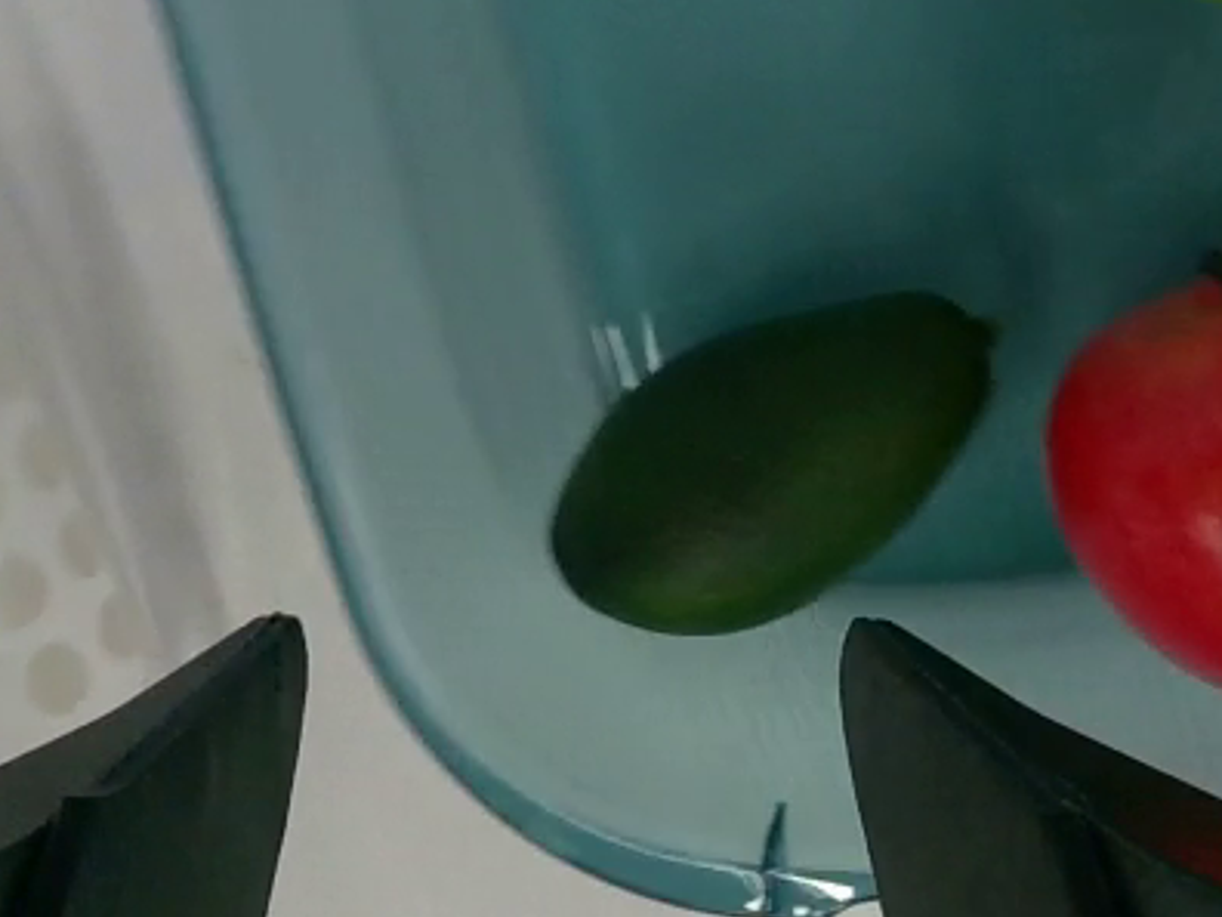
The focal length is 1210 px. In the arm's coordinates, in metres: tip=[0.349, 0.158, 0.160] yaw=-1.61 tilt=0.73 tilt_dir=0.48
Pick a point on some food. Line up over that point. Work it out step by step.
Food: pixel (745, 477)
Where the gripper would land: (775, 476)
Error right in the picture ≈ -0.006 m
Error up in the picture ≈ 0.000 m
Picture right, in the arm's axes = (cos(yaw), sin(yaw)) = (cos(-1.61), sin(-1.61)) = (-0.039, -0.999)
Picture up, in the arm's axes = (-sin(yaw), cos(yaw)) = (0.999, -0.039)
Move = error right · picture right + error up · picture up = -0.006 · (-0.039, -0.999) + 0.000 · (0.999, -0.039) = (0.000, 0.006) m
New position = tip + move = (0.349, 0.158) + (0.000, 0.006) = (0.349, 0.164) m
Length of the move = √(0.000² + 0.006²) = 0.006 m
Lined up before the move (within 0.02 m)? 0.006 < 0.02, so yes
